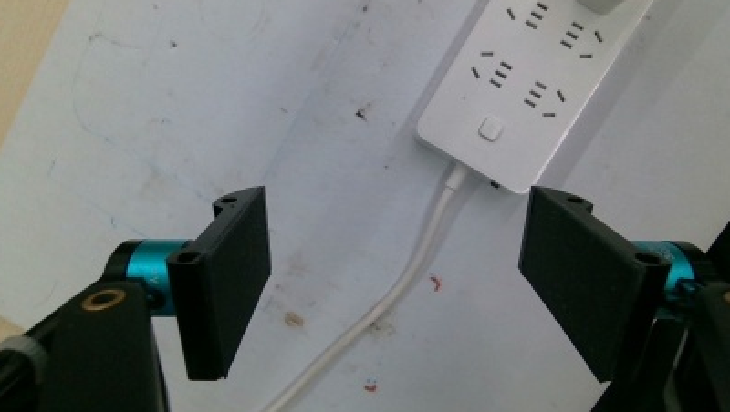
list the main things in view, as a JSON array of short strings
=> ["power strip", "power cable", "gripper jaws", "tabletop"]
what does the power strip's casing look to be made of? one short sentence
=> It looks like it's made of smooth white plastic.
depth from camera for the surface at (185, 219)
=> 30.8 cm
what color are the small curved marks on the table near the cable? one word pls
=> Red
